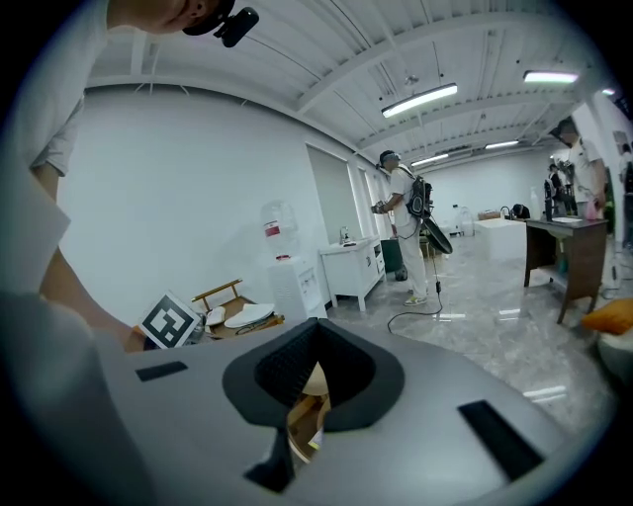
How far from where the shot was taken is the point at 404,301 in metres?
1.64

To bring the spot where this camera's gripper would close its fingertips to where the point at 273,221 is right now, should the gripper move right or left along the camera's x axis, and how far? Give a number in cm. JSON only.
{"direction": "left", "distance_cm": 34.9}

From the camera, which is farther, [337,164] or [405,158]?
[405,158]

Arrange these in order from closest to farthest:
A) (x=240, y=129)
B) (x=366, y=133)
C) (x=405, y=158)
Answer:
1. (x=240, y=129)
2. (x=366, y=133)
3. (x=405, y=158)

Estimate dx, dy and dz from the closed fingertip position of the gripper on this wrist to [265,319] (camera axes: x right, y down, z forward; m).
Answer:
(-0.240, 0.285, 0.522)

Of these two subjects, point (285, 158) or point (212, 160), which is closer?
point (212, 160)

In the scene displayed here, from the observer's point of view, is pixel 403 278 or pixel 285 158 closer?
pixel 285 158

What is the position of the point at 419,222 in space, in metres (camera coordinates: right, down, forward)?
(1.106, -0.261, 1.456)

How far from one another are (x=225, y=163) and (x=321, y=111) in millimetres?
1959

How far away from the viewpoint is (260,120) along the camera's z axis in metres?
1.52

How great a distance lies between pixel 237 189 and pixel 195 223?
1.685 ft

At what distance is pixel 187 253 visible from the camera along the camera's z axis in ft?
2.98

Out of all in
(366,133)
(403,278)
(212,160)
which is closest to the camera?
(212,160)

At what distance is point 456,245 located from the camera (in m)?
3.37

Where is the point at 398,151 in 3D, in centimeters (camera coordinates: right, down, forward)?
(245.6, -295.9, 388.9)

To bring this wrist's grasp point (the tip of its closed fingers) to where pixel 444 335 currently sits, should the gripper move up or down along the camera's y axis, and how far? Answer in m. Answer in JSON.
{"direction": "down", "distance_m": 0.692}

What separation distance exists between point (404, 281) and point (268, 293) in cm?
209.1

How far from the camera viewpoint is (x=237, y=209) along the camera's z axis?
1.26 metres

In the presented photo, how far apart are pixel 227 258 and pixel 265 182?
0.90m

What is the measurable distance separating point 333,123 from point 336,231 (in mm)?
2128

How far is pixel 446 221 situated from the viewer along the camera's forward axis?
14.600 ft

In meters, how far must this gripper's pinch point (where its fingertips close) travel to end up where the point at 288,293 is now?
1.10

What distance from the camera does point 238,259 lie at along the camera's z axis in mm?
1212

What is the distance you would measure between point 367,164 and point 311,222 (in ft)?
11.72

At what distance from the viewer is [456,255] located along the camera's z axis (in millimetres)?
2664

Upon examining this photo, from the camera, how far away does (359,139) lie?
10.220 ft

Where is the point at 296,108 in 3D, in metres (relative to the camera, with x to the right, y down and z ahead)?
(-0.333, -2.005, 1.694)
